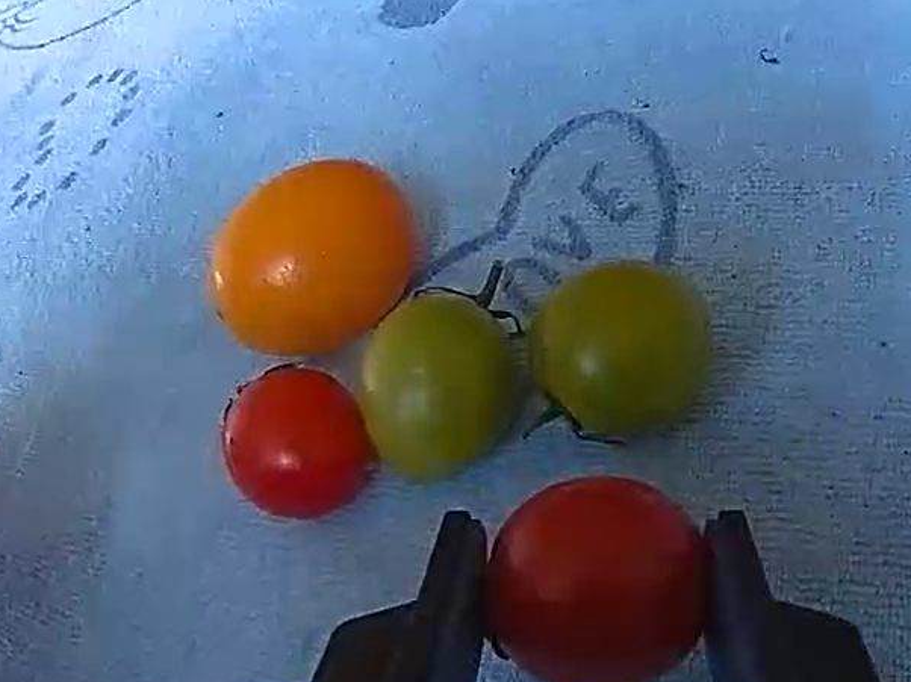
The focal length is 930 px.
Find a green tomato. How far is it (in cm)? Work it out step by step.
Location: (616, 337)
Opposite edges: (530, 362), (709, 336)
Apparent size = √((709 - 530)² + (362 - 336)²) = 181 px
Physical size ≈ 2.9 cm
Distance = focal length × physical size / apparent size = 930 × 2.9 / 181 = 14.9 cm
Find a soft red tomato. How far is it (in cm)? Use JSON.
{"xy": [600, 570], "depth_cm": 11.0}
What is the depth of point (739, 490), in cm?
14.8
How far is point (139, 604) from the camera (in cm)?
15.9
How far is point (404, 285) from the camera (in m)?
0.185
